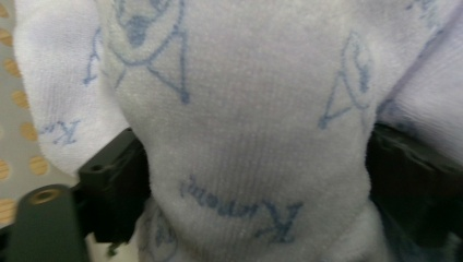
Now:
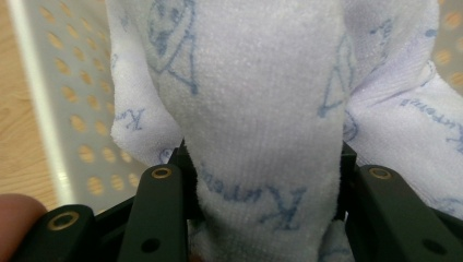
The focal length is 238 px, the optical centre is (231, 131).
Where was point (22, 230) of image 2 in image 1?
out of view
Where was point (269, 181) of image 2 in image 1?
moved
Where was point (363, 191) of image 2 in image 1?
on the gripper
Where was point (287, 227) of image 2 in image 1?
moved
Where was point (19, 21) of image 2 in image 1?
out of view
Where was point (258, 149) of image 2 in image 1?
moved
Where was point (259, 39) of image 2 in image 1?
moved
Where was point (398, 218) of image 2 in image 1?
on the gripper
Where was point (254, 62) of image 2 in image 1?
moved
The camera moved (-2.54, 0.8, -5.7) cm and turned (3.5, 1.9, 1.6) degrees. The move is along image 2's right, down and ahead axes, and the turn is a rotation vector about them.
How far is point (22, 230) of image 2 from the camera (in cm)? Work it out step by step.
In image 1: out of view, so can't triangulate
Depth ≈ 5.5 cm
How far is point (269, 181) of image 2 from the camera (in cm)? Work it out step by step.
In image 1: it moved, so can't triangulate
Depth ≈ 6.2 cm
